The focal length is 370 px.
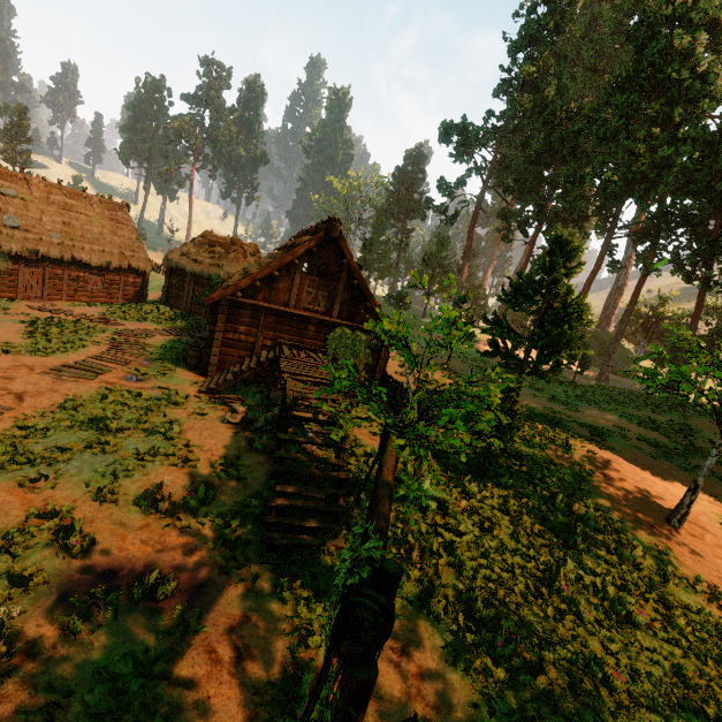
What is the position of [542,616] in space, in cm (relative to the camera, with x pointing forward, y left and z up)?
(734, -360, -506)

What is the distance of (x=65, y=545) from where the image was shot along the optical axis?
6.51 m

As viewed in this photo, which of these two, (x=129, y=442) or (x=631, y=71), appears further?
(x=631, y=71)

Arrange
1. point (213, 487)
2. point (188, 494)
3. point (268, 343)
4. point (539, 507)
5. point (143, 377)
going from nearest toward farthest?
point (188, 494) < point (213, 487) < point (539, 507) < point (143, 377) < point (268, 343)

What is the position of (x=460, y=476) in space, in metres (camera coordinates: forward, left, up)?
(11.20, -3.00, -3.48)

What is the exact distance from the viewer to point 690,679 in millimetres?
6954

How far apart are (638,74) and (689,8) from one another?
173 inches

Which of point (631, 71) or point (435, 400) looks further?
point (631, 71)

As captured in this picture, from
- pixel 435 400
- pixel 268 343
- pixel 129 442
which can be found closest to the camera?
pixel 129 442

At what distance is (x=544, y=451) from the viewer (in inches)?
569

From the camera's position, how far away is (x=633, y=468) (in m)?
15.3

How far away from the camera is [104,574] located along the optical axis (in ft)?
20.4

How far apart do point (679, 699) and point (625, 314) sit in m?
34.5

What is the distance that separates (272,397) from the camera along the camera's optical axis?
15.7 meters

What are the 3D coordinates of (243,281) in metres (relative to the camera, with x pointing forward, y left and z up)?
(15.60, 4.99, 3.38)

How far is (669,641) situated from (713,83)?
36614 millimetres

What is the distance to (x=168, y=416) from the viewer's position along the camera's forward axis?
11551mm

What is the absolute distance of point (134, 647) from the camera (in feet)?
17.4

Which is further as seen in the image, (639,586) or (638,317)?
(638,317)

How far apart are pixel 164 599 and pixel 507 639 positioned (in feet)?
19.5

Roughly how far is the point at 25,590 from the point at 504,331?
16109 millimetres

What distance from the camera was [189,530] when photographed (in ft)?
24.8

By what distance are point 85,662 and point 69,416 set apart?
7270 millimetres
